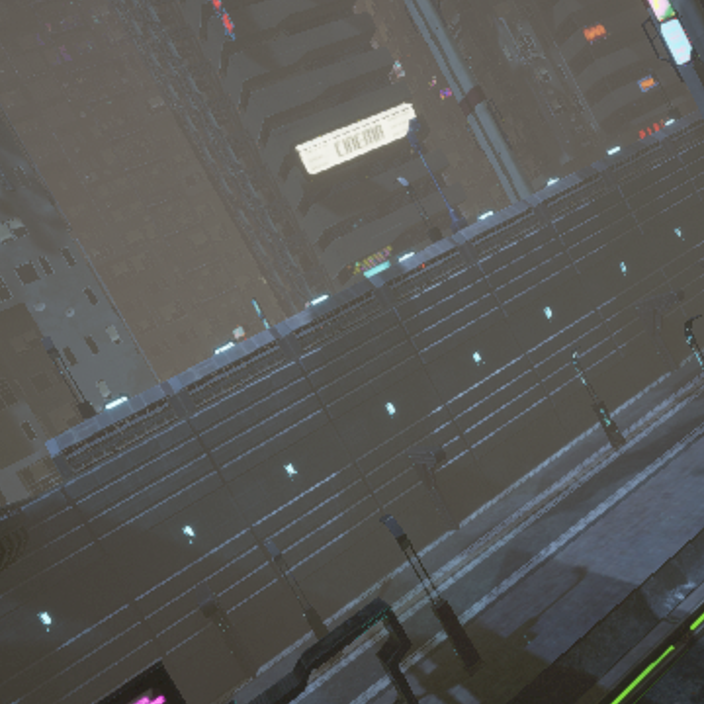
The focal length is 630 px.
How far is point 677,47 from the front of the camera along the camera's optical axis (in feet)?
86.9

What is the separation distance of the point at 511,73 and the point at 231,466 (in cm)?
4256

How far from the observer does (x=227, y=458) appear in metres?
30.6

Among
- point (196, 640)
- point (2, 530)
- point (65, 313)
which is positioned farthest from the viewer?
point (65, 313)

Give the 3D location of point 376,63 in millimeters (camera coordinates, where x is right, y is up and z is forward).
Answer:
(2075, 22464, 49356)

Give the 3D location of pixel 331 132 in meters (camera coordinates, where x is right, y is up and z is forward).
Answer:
(-1.36, 16.30, 47.13)

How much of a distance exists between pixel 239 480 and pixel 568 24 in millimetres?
48713

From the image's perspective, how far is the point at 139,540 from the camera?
96.0 ft

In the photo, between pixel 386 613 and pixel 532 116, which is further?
pixel 532 116

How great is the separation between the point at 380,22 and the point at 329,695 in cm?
6469

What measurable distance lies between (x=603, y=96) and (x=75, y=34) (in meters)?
55.6

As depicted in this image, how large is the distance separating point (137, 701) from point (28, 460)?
28.5m

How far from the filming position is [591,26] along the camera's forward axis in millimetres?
53409

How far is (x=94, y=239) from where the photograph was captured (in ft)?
235

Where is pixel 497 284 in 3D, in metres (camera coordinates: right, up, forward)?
(8.60, 3.91, 36.10)

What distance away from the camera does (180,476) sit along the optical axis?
29925mm

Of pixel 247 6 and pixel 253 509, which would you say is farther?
pixel 247 6

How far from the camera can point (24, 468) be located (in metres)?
41.6

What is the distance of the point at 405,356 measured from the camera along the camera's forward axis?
33870 mm

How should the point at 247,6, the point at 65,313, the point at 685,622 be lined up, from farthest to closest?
1. the point at 247,6
2. the point at 65,313
3. the point at 685,622

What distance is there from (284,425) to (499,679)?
53.7ft

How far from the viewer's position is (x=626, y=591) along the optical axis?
19.2m

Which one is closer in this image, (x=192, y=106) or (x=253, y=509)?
(x=253, y=509)
